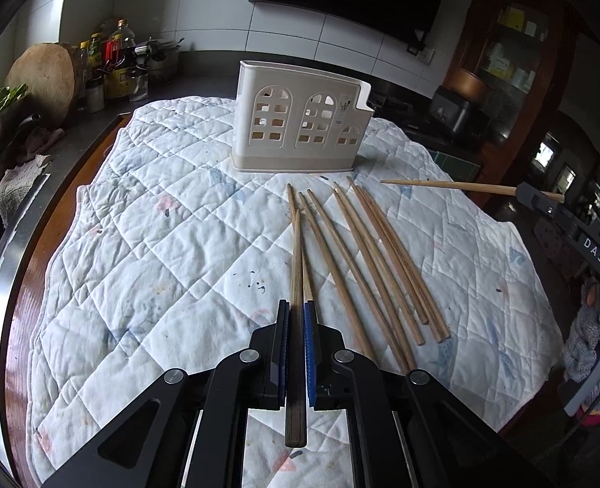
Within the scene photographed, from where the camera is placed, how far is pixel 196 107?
18.28 inches

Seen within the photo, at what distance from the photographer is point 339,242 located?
0.258 meters

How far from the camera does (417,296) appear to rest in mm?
231

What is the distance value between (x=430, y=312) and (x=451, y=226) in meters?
0.203

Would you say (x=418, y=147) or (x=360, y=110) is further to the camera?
(x=418, y=147)

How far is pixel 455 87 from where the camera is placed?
847mm

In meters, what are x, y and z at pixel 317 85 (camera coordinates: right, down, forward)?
(0.022, -0.188, 0.245)

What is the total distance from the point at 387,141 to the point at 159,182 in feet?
1.692

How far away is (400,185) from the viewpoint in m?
0.395

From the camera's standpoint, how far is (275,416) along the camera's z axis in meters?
0.137

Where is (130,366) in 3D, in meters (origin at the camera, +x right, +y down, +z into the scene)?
(-0.126, 0.091, 0.132)

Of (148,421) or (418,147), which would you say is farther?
(418,147)

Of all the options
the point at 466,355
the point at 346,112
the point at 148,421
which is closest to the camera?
the point at 148,421

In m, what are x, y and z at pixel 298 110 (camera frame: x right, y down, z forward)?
(-0.002, -0.162, 0.266)

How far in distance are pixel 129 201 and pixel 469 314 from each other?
1.407 ft

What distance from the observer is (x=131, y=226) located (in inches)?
8.52

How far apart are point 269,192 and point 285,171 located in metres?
0.055

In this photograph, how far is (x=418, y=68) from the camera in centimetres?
102.3

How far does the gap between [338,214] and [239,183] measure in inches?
5.15

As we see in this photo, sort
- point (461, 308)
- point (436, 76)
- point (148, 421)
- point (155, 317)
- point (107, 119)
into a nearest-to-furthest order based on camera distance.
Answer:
point (148, 421) → point (155, 317) → point (461, 308) → point (107, 119) → point (436, 76)

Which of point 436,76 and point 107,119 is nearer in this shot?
point 107,119

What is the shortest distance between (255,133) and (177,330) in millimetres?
234

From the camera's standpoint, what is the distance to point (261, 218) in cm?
26.2
